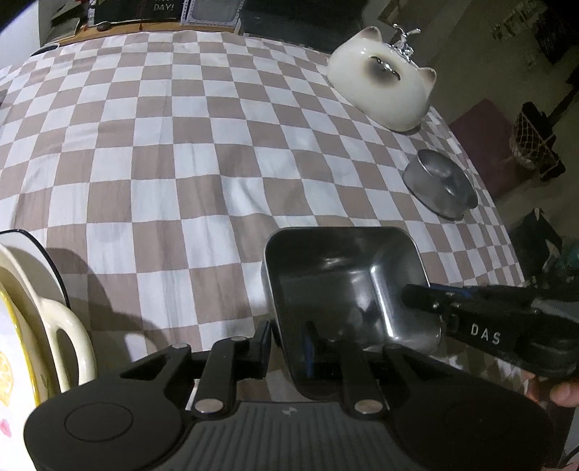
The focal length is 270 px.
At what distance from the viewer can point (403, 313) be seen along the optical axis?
0.21 m

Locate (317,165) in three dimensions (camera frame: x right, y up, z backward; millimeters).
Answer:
(29, 102, -264)

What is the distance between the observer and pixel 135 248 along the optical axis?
0.17 meters

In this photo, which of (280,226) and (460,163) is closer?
(280,226)

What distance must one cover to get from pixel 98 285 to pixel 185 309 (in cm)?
6.4

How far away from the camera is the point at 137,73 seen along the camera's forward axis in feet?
0.75

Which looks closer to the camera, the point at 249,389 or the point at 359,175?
the point at 249,389

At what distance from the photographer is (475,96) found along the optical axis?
1577 mm

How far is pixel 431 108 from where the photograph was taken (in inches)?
19.77

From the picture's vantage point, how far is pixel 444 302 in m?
0.17

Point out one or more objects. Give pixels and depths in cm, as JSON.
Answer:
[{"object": "desk", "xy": [203, 152], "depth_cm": 21.8}]

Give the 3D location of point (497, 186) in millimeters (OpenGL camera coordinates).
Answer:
(1605, 602, -1564)

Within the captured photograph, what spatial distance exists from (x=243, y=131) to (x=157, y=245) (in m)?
0.15

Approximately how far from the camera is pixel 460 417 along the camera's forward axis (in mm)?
48

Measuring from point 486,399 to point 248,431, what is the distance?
0.06 meters

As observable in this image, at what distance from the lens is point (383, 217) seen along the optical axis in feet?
0.89

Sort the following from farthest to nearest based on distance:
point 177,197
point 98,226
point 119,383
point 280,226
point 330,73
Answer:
1. point 330,73
2. point 280,226
3. point 177,197
4. point 98,226
5. point 119,383

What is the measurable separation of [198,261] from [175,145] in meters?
0.11
